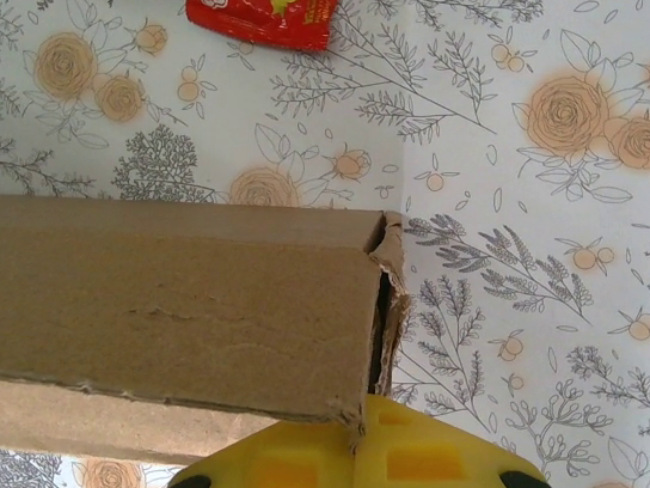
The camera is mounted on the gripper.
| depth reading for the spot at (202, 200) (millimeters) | 276 |
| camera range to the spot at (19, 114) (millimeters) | 292 |
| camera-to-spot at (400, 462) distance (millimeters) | 71 |
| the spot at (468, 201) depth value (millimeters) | 251 |
